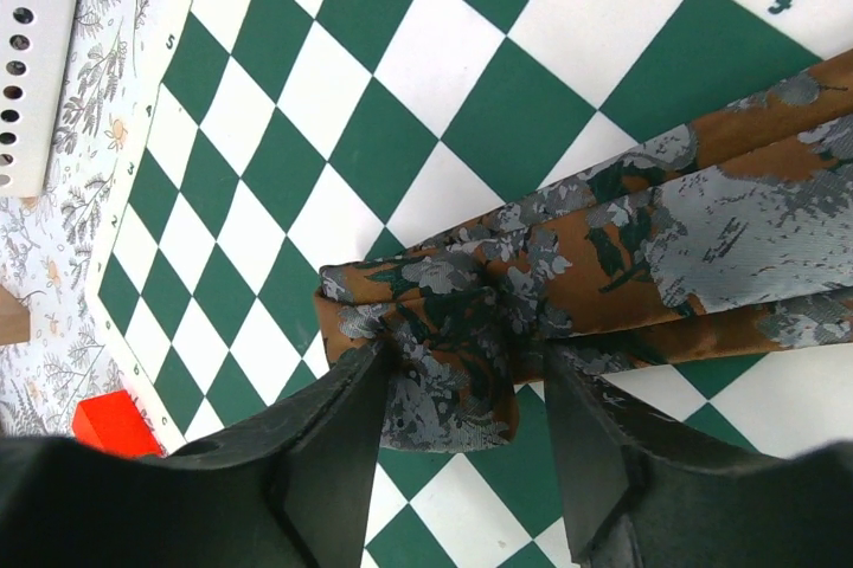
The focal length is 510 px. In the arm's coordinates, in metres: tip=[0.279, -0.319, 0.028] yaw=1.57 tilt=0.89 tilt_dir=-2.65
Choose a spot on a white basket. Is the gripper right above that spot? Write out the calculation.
White basket: at (19, 28)
Going straight down, the gripper lands at: (466, 353)
Offset right in the image ≈ -0.275 m
Offset up in the image ≈ 0.141 m
Image right, in the arm's axes = (cos(yaw), sin(yaw)) = (cos(1.57), sin(1.57)) = (0.001, 1.000)
Image up, in the arm's axes = (-sin(yaw), cos(yaw)) = (-1.000, 0.001)
Move = offset right · image right + offset up · image up = -0.275 · (0.001, 1.000) + 0.141 · (-1.000, 0.001) = (-0.141, -0.275) m
Goal = tip + move = (0.279, -0.319) + (-0.141, -0.275) = (0.138, -0.594) m
Length of the move = √((-0.141)² + (-0.275)²) = 0.309 m
Lined up (within 0.02 m)? 0.309 ≥ 0.02, so no
